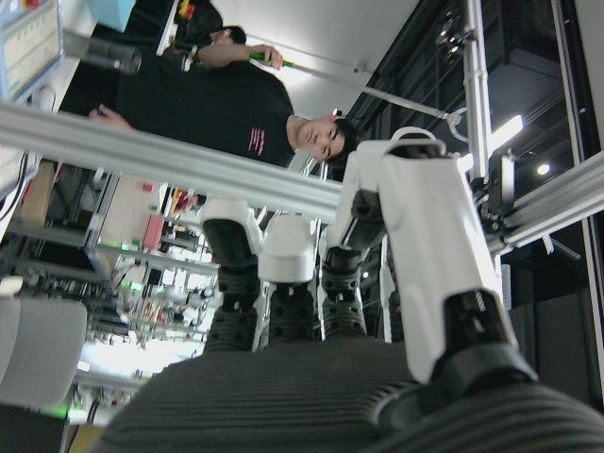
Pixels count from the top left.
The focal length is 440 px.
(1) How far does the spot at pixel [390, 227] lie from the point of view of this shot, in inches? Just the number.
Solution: 4.6
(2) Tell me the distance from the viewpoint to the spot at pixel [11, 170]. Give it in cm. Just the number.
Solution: 81.0
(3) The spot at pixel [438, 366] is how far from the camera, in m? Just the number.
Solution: 0.097
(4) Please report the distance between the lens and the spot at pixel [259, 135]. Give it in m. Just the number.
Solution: 1.412
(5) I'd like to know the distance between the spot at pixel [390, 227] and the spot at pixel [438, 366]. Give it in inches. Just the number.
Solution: 1.5
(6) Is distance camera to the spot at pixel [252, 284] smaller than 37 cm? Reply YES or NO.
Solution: YES
